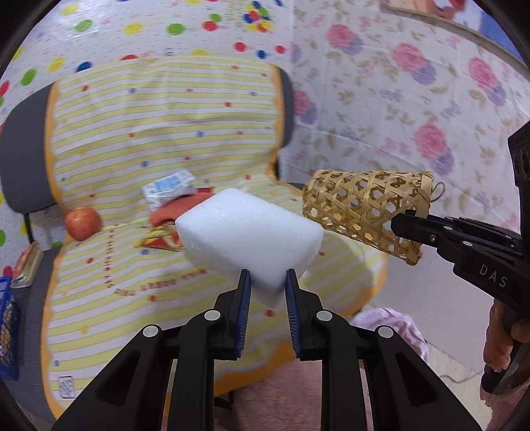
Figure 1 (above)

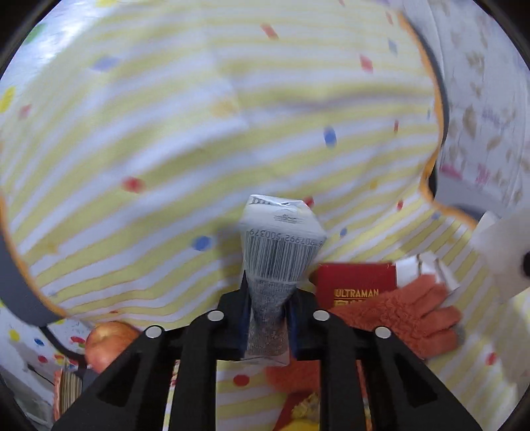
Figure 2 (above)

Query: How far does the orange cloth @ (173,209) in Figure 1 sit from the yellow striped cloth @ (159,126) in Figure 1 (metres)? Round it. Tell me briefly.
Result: Estimated: 0.17 meters.
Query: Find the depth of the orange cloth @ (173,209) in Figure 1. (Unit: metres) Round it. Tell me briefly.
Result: Estimated at 0.35 meters.
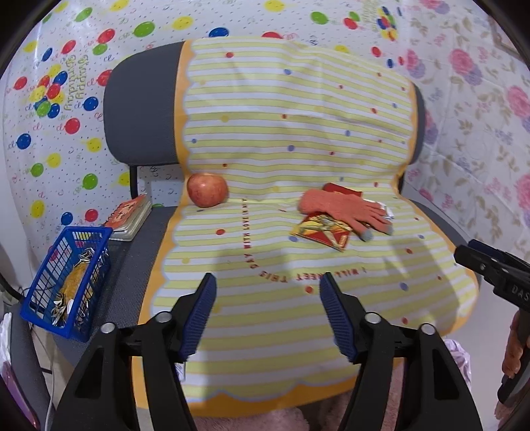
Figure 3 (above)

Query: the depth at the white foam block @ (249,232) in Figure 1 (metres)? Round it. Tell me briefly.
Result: It's 0.14 meters away.
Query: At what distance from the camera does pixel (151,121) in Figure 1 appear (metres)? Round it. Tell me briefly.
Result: That's 0.32 meters.
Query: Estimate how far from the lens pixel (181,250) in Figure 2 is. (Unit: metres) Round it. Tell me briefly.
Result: I'd estimate 0.14 meters.
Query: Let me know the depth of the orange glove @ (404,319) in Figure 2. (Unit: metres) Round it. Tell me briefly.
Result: I'd estimate 0.13 meters.
